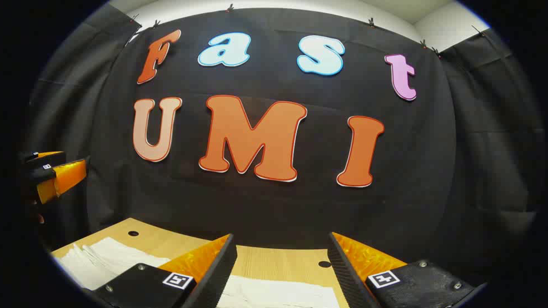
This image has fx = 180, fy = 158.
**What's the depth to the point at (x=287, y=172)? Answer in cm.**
~60.0cm

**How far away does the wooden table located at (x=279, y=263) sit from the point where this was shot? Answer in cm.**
~56.3cm

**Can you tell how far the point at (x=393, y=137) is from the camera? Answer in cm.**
~58.0cm

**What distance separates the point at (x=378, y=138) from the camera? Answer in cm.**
~58.1cm

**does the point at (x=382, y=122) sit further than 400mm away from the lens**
Yes

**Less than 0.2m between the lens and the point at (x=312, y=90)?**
No

